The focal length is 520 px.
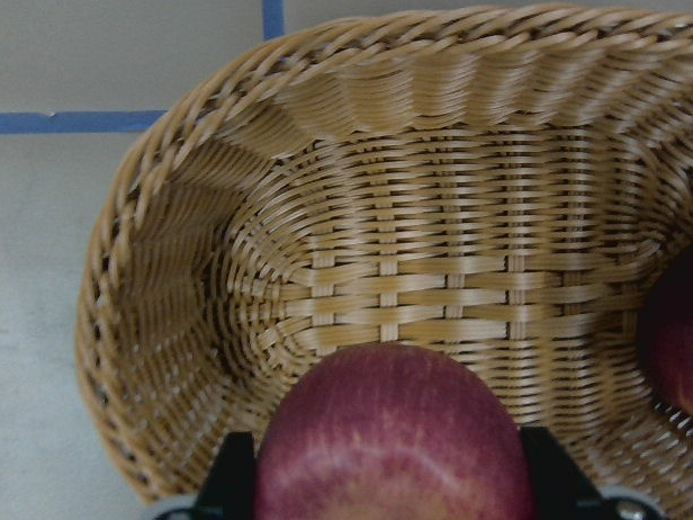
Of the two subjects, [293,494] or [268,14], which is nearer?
[293,494]

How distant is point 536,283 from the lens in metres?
0.270

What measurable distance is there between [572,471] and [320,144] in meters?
0.177

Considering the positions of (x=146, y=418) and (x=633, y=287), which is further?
(x=633, y=287)

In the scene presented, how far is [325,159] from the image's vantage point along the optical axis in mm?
250

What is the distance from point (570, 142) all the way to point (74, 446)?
0.303 m

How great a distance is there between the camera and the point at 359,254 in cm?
26.0

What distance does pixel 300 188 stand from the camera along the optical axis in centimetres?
25.0

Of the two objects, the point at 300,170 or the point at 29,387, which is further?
the point at 29,387

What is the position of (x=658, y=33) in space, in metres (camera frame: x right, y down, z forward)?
(0.118, -0.086, 0.197)

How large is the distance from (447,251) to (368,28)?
0.382 feet

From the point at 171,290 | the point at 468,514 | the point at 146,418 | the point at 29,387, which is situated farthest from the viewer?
the point at 29,387

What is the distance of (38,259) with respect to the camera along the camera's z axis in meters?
0.261

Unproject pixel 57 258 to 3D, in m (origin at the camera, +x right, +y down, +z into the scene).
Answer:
(-0.144, -0.001, 0.261)

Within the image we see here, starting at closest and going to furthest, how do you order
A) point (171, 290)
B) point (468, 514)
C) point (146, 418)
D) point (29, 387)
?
point (468, 514) < point (146, 418) < point (171, 290) < point (29, 387)

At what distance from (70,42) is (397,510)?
0.249 meters

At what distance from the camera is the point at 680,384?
9.54 inches

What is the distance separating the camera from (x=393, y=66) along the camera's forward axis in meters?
0.200

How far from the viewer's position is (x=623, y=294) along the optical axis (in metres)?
0.277

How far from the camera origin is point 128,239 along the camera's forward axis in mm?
192

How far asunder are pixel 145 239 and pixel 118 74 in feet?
0.324

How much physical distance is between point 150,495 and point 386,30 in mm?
202

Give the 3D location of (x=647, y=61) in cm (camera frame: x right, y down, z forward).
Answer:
(12.0, -7.9, 20.8)
